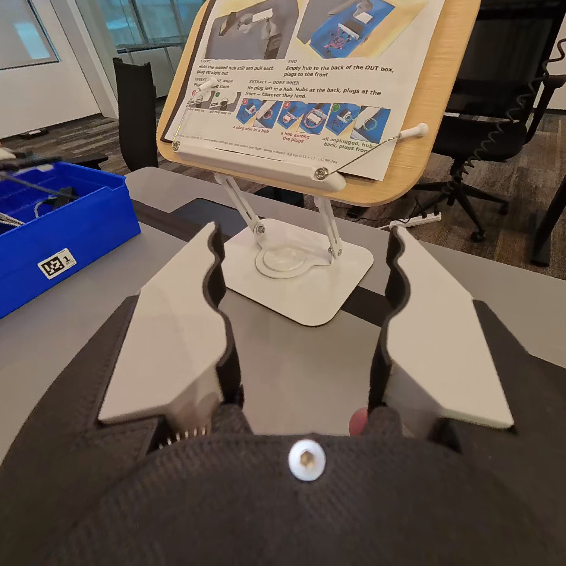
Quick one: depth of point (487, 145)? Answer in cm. 131.1 centimetres
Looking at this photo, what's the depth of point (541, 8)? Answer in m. 1.198 metres
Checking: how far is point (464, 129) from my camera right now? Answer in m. 1.473 metres
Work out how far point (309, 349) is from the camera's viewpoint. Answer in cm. 33.6 centimetres
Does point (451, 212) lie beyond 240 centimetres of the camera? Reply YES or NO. NO
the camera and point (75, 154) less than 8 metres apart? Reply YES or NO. YES
